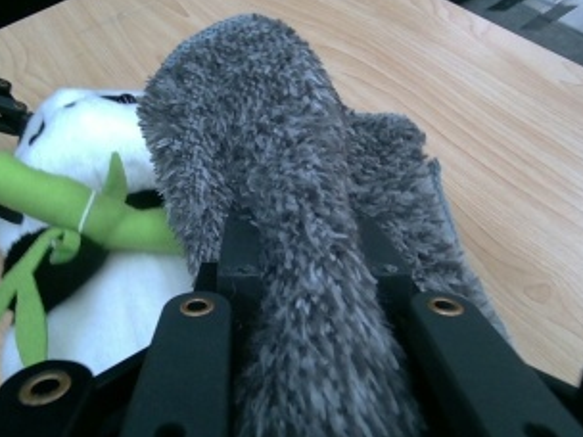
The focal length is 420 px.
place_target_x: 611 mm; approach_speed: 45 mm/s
- Estimate depth: pixel [294, 315]. In inches, please.
- 2.9 in
- what's the real distance the green bamboo sprig seen at [71, 211] to pixel [470, 83]
In inches, please.
- 12.3 in
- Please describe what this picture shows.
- A black robotic gripper is positioned around a fuzzy grey cloth-like item on a light wood-grain table, with a black-and-white plush panda bearing a green bamboo stalk to the left.
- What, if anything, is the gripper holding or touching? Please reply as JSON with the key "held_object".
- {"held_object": "fuzzy grey cloth-like item"}
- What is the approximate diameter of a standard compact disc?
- About 12 centimetres
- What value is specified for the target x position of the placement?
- The target x position of the placement is 611 mm.
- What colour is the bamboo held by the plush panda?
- Bright green
- 2 in: is the green bamboo sprig seen at [71, 211] farther than that from the camera?
- yes
- Determine whether pixel [27, 252] is located at a distance greater than 2 in from the camera.
- yes
